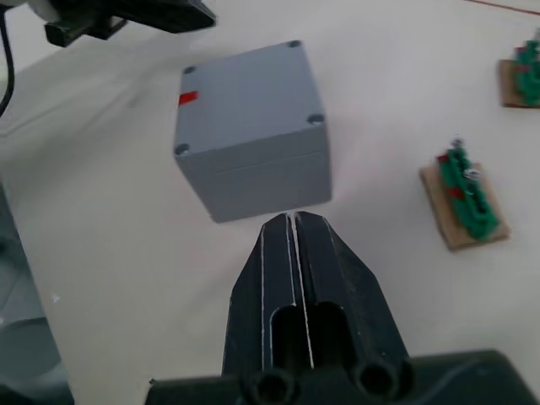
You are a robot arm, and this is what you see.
Operator: Estimate how far from the lens the green screw block at (471, 207) is. In centimeters, please. Format: JSON
Robot: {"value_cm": 14.5}
Operator: Length of the green screw block at (471, 207) in centimeters? Format: JSON
Robot: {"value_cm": 4.6}
